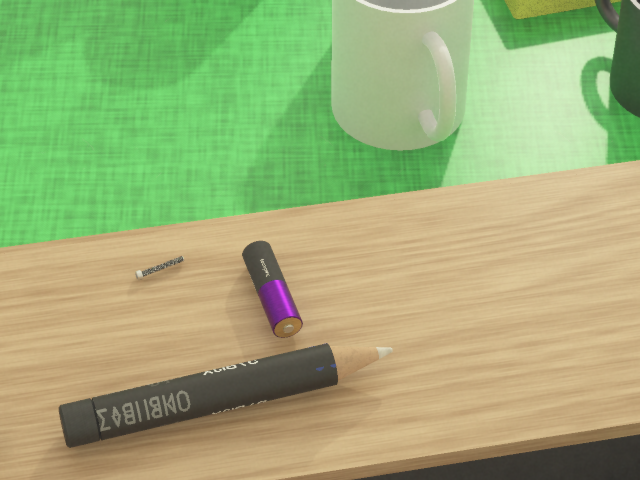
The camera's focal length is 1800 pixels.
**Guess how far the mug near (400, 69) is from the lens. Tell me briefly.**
The camera is 109.4cm from the mug near (400, 69).

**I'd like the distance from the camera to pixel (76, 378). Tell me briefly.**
80.4cm or so.

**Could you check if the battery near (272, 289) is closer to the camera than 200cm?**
Yes.

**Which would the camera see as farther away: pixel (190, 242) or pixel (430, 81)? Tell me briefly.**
Pixel (430, 81), it's more distant.

